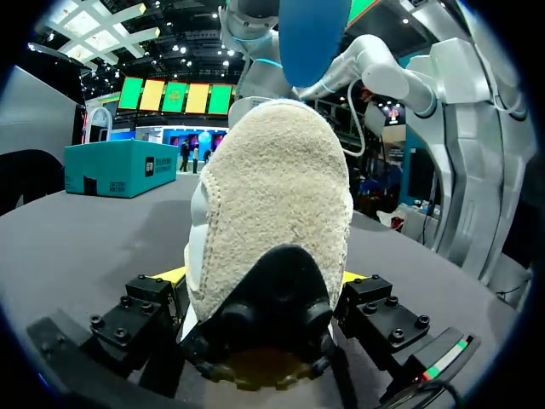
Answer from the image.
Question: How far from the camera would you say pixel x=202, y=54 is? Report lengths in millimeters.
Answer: The camera is 3982 mm from pixel x=202, y=54.

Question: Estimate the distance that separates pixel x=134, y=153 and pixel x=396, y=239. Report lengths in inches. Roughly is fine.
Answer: Straight line: 24 in.

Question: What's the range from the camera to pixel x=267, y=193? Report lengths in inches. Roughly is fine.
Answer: It's 2 in away.

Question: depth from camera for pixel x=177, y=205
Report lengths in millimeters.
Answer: Estimated at 341 mm.

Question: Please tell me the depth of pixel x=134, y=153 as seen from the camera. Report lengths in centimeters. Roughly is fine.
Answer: 33 cm.

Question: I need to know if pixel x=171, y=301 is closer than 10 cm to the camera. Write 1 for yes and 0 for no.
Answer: 1

